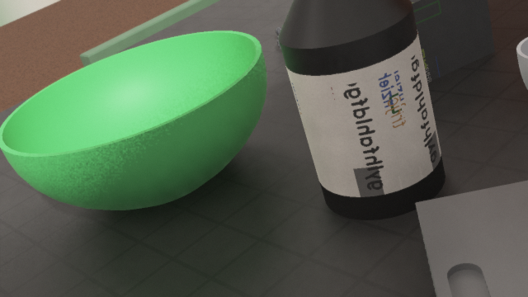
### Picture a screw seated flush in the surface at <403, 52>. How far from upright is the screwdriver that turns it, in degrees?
89 degrees.

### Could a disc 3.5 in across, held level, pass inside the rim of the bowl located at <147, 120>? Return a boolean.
True

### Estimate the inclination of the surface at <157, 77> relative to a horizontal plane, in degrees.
70 degrees.

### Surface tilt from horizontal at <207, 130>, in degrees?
81 degrees.

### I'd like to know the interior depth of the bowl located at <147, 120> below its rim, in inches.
2.5 in.

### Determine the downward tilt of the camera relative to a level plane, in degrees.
26 degrees.

